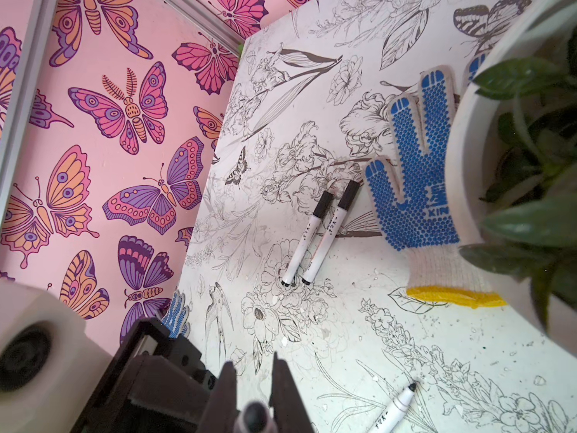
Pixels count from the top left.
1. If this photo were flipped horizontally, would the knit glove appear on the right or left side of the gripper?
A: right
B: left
B: left
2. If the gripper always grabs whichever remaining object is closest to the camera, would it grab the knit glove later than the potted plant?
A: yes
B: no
A: yes
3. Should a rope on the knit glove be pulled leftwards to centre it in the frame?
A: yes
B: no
A: yes
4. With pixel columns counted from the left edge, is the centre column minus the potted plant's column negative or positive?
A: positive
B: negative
B: negative
